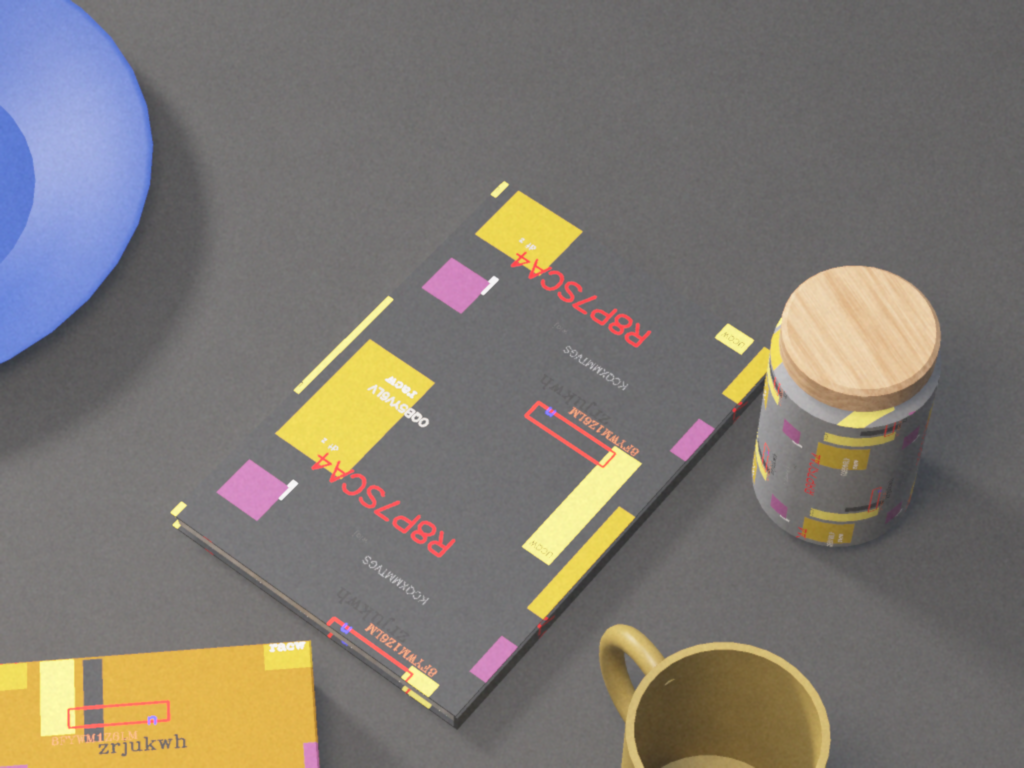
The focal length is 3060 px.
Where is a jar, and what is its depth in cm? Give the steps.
Location: (846, 405)
Endpoints: (764, 387), (927, 425)
Size in pixels = √((927 − 764)² + (425 − 387)²) = 167 px
Physical size ≈ 6.6 cm
Distance = focal length × physical size / size in pixels = 3060 × 6.6 / 167 = 120.9 cm
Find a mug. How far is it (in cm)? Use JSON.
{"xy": [713, 706], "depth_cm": 118.3}
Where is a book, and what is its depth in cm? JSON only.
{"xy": [476, 451], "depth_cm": 128.7}
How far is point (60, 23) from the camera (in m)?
1.402
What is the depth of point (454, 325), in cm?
132.3
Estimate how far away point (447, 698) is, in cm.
122.1
